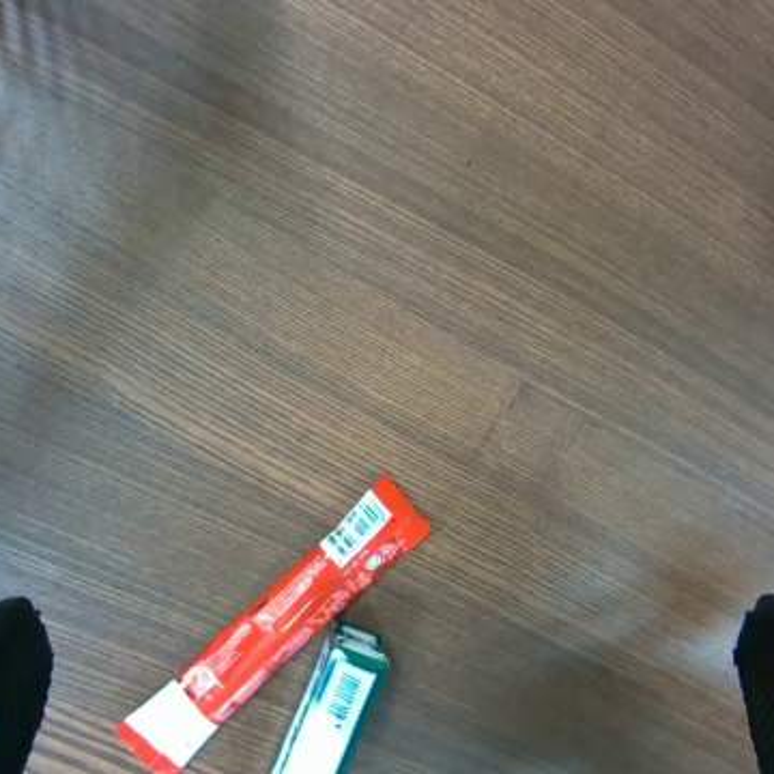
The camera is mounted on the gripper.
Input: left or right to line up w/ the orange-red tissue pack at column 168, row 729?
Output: Easy: left.
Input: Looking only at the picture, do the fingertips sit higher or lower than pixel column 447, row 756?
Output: In the picture, the fingertips appear higher than pixel column 447, row 756.
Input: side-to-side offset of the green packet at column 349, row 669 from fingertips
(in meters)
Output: Should be 0.02 meters to the left.
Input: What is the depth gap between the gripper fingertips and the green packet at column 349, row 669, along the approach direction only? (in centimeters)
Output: 13 centimeters more.
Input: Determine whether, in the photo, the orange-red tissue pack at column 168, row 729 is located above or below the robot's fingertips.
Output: In the photo, the orange-red tissue pack at column 168, row 729 is below the robot's fingertips.
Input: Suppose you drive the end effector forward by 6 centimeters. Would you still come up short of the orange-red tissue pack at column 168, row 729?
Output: yes
